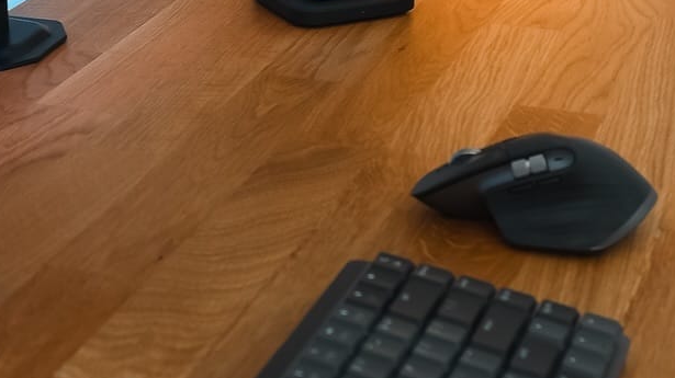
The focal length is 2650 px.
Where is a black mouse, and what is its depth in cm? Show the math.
Position in the image: (543, 191)
Edge pixels: (419, 181), (654, 201)
Apparent size = sqrt((654 - 419)^2 + (201 - 181)^2) = 236 px
Physical size: about 11.6 cm
Depth = focal length * physical size / apparent size = 2650 * 11.6 / 236 = 130.3 cm
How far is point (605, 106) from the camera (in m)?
1.447
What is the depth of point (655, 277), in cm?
125.9
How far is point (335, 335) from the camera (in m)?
1.172
